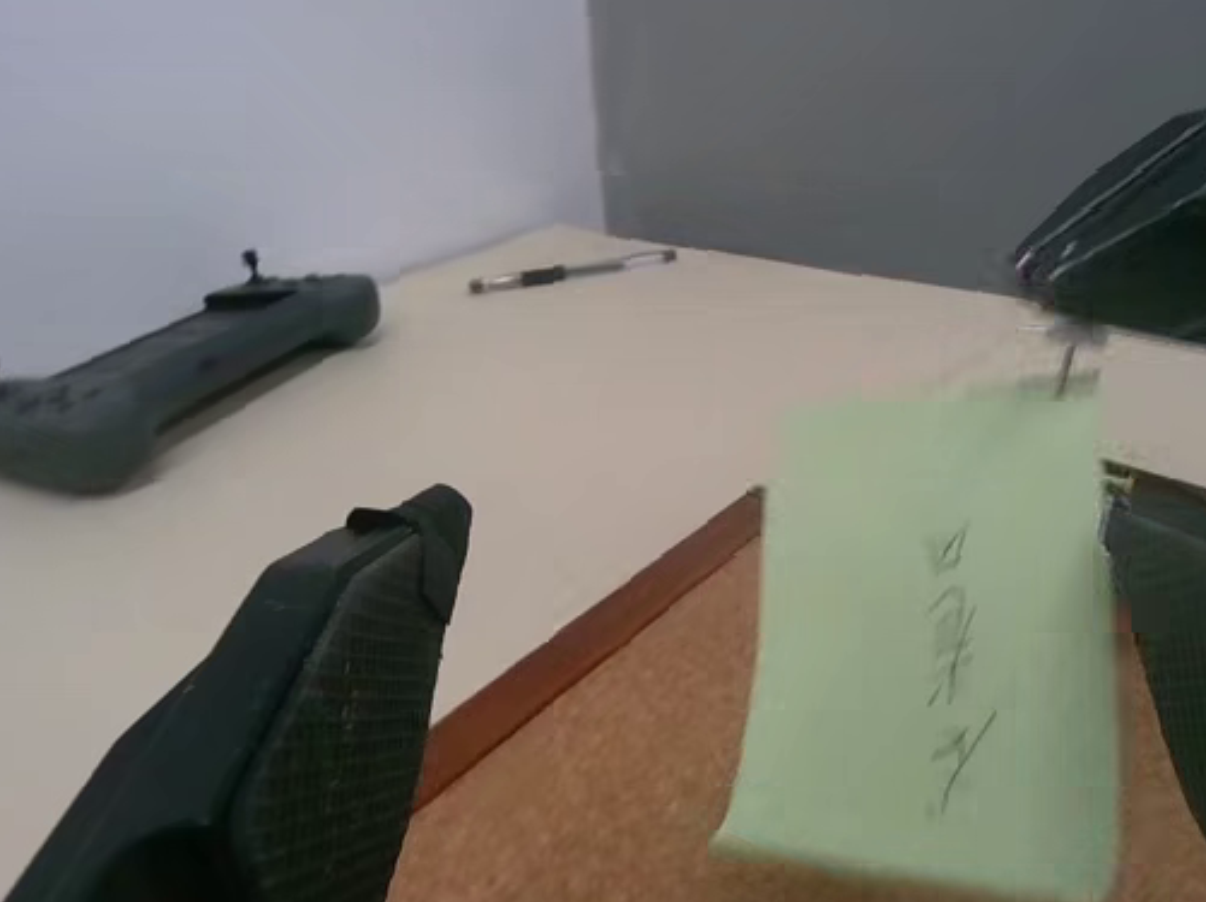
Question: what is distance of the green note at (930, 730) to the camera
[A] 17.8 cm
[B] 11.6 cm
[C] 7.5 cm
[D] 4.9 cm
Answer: B

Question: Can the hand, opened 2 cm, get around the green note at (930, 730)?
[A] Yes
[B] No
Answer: B

